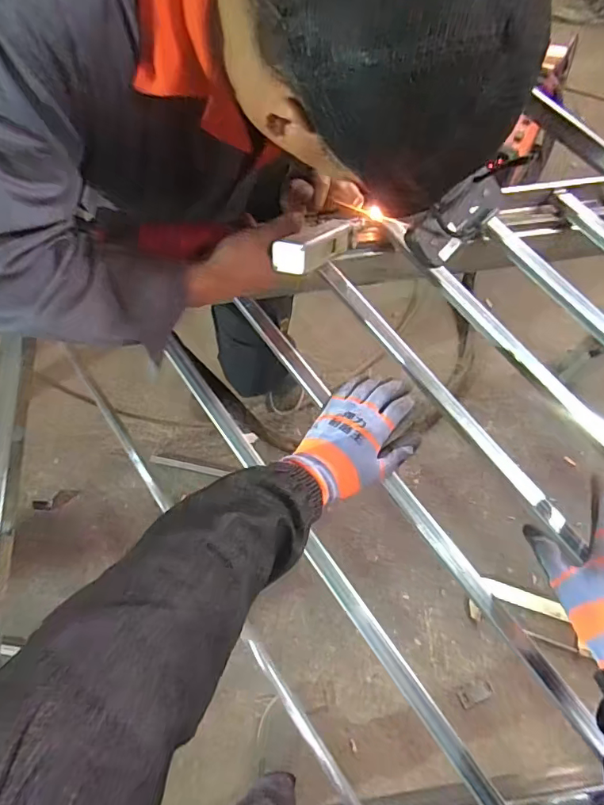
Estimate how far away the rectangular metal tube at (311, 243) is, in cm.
56.0
